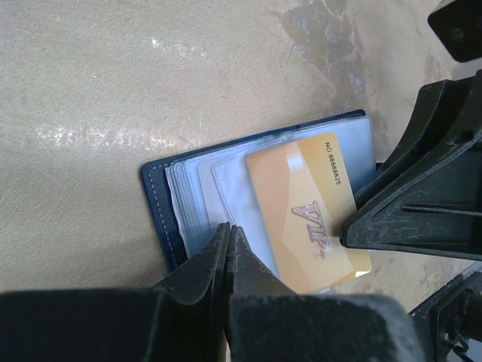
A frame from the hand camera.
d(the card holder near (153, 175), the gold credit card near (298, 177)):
7.7 centimetres
